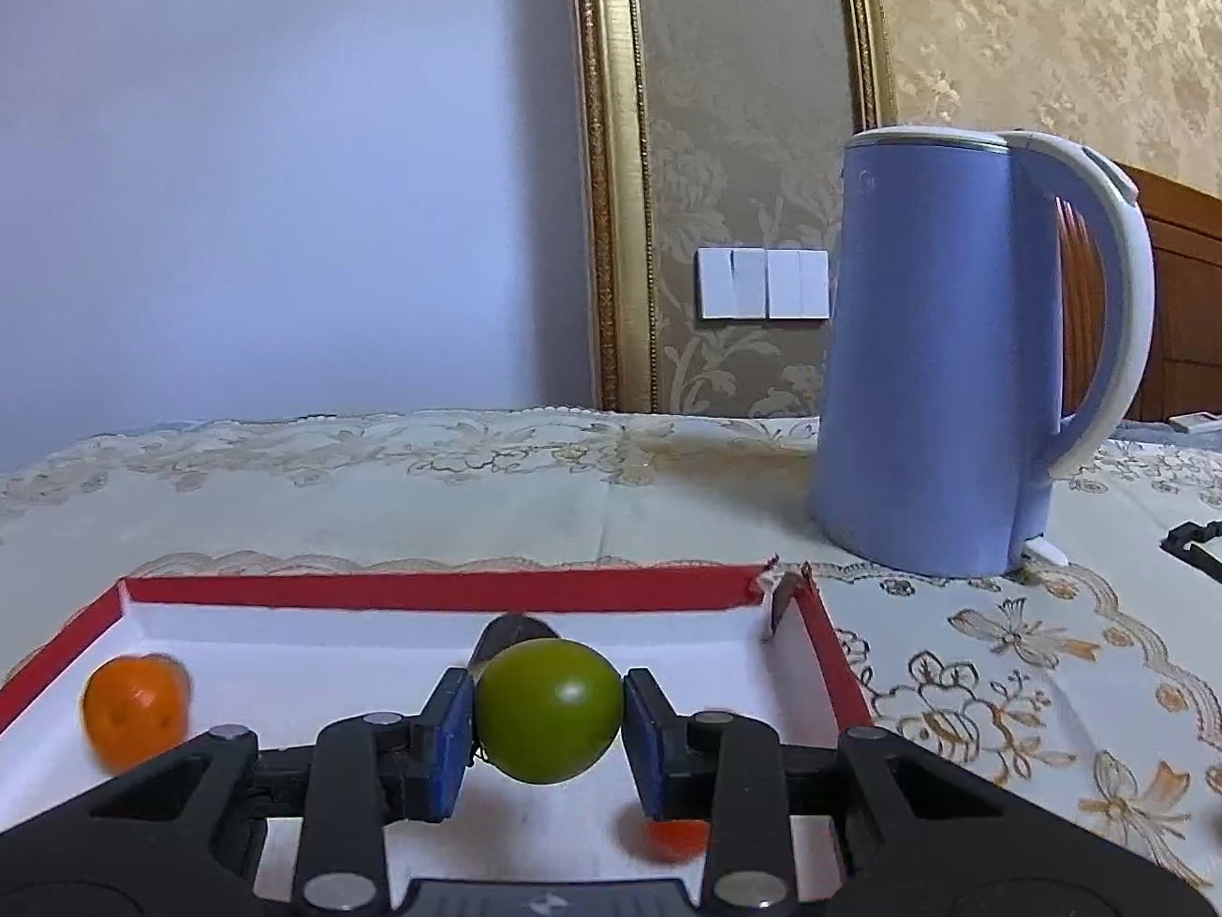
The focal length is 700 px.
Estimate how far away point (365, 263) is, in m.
0.908
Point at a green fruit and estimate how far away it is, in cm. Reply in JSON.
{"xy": [546, 698], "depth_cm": 13.1}
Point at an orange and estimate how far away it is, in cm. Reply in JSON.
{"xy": [135, 702], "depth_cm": 21.5}
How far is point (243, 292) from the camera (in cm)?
91.4
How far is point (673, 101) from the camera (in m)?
0.750
